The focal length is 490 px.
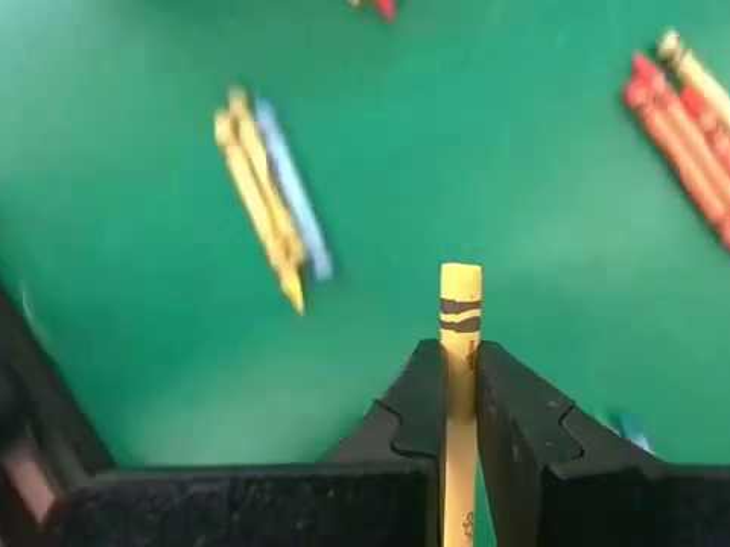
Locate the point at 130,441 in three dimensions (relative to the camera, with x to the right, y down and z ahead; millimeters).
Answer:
(-115, 83, 254)

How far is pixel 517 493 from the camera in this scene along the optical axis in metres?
0.07

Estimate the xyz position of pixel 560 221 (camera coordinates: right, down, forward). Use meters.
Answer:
(0.088, -0.023, 0.213)

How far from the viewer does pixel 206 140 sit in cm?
23.8

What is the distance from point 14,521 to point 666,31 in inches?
14.88

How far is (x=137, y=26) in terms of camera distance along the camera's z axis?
24.1cm

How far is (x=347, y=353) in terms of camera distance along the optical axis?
0.764 ft

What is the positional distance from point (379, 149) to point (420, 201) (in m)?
0.03

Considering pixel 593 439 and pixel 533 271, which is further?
pixel 533 271

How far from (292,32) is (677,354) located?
228mm

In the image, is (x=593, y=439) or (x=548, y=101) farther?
(x=548, y=101)

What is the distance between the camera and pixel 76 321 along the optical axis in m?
0.26

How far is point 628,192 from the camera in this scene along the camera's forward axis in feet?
0.68

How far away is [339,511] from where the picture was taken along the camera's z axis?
0.04 metres

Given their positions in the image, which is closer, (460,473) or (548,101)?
(460,473)

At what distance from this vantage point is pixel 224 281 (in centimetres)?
24.1

